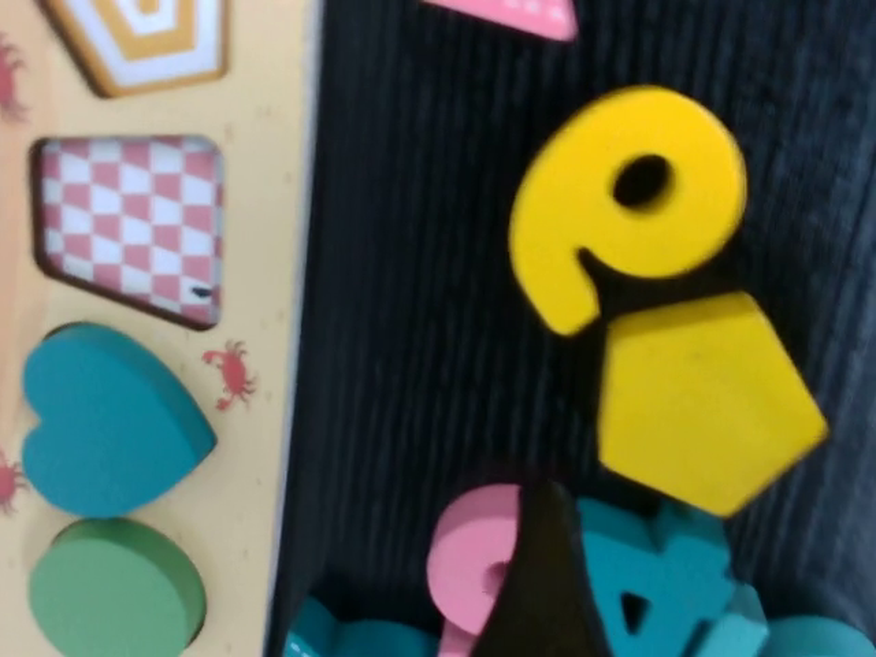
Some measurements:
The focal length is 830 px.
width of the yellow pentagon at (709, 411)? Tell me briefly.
Around 0.032 m across.
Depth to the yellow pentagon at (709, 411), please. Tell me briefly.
About 0.129 m from the camera.
